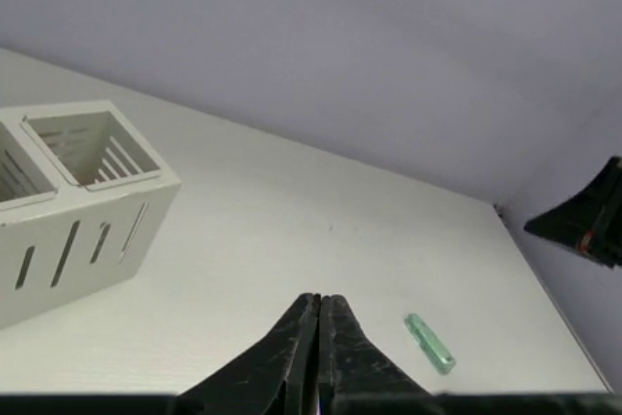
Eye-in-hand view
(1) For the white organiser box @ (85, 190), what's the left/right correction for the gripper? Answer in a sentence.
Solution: It's 17.6cm left.
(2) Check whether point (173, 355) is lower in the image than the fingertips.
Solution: Yes.
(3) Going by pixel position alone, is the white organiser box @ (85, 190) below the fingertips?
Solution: No.
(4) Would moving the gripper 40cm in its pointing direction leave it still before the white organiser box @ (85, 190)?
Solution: no
